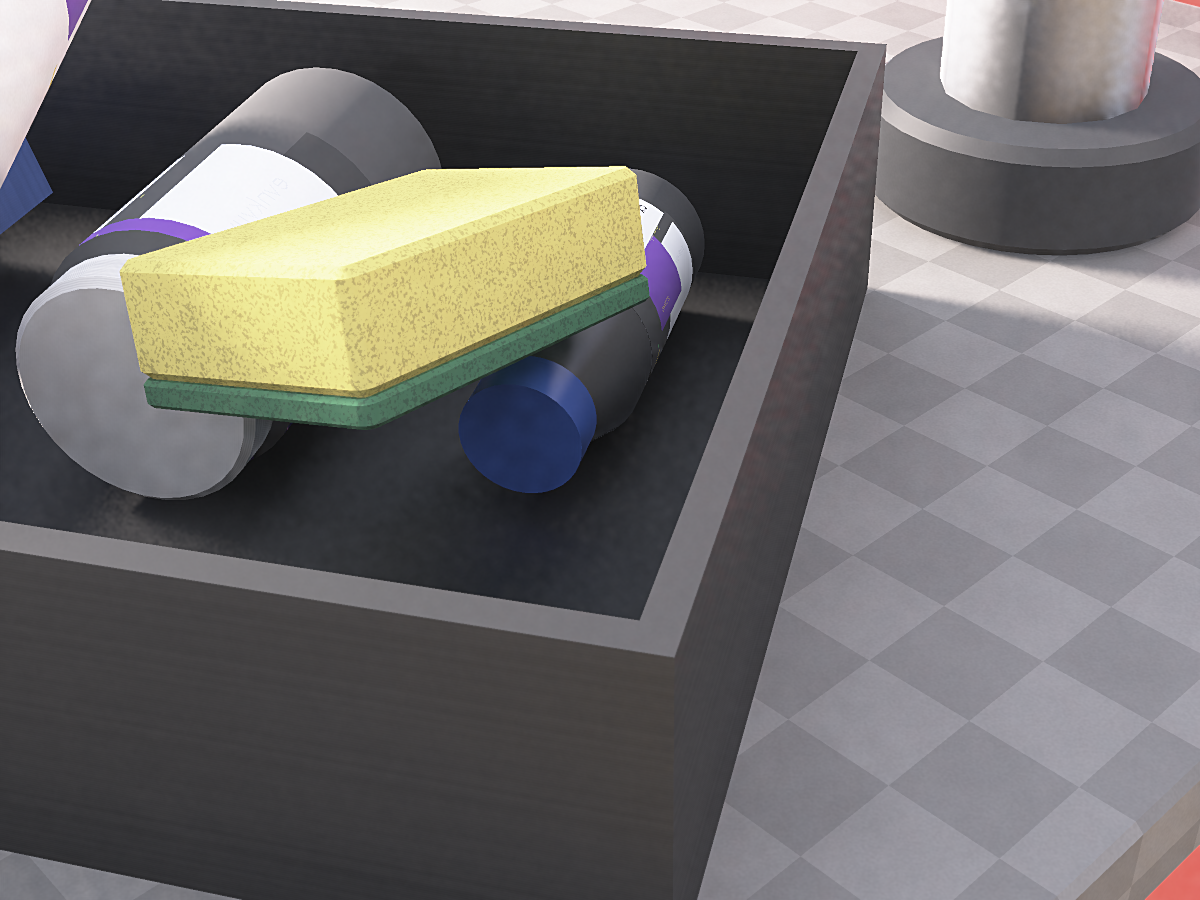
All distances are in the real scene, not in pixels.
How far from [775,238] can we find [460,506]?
0.142 m

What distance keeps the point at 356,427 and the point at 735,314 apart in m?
0.189

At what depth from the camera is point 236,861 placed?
29.6 centimetres

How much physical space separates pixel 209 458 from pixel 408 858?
135 millimetres

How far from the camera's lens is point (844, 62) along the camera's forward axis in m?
0.449

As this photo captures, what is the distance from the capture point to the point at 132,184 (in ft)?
1.746

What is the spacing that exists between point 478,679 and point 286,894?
0.238 feet

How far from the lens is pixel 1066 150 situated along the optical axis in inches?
19.17

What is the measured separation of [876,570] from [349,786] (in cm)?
15.0

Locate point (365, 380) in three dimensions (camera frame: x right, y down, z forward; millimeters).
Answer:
(-43, -13, 304)

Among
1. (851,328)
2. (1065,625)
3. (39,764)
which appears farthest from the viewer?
(851,328)

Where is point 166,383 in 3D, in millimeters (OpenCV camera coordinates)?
(-88, -14, 336)

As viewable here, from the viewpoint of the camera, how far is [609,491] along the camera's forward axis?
402 millimetres

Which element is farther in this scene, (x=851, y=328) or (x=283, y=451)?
(x=851, y=328)

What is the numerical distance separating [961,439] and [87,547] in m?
0.236

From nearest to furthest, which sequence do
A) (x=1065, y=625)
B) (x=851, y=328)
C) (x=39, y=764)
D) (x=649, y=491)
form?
(x=39, y=764) → (x=1065, y=625) → (x=649, y=491) → (x=851, y=328)

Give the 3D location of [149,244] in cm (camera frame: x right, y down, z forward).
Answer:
(-10.3, -4.7, 37.7)

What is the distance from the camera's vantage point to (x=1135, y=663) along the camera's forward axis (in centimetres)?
35.1

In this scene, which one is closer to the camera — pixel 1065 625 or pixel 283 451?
pixel 1065 625

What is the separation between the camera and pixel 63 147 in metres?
0.531

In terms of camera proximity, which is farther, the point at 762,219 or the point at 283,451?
the point at 762,219

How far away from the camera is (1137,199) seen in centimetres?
49.5

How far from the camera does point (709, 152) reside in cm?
47.3
